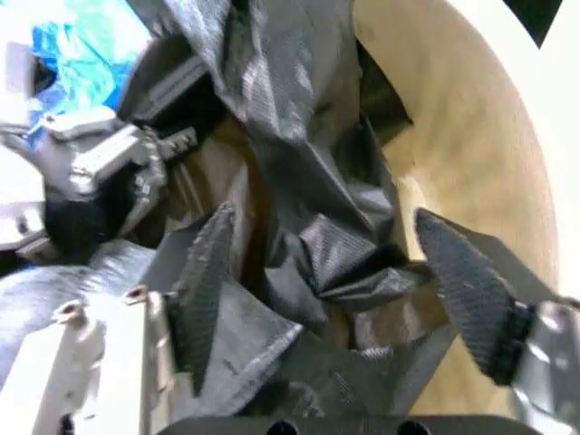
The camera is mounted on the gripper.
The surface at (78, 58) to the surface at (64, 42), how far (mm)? 36 mm or so.
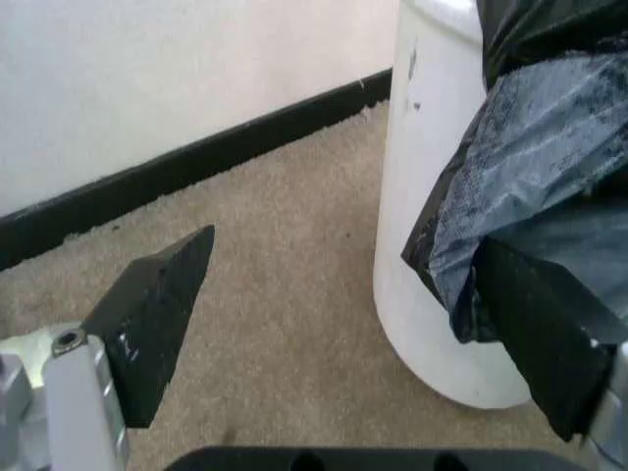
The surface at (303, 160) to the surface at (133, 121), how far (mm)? 261 mm or so.
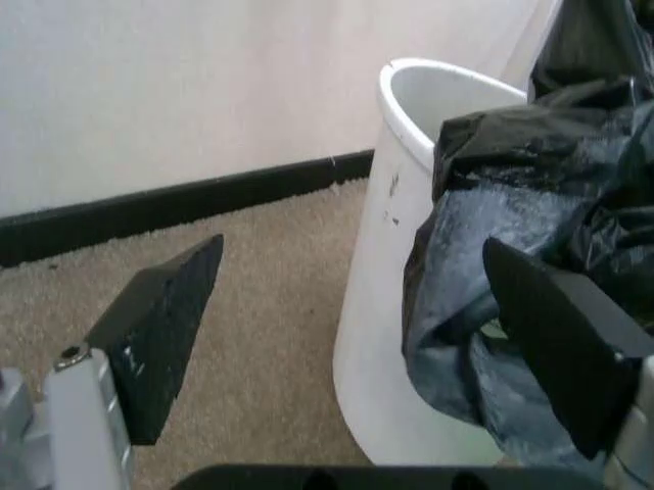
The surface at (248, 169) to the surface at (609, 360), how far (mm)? 537 mm or so.
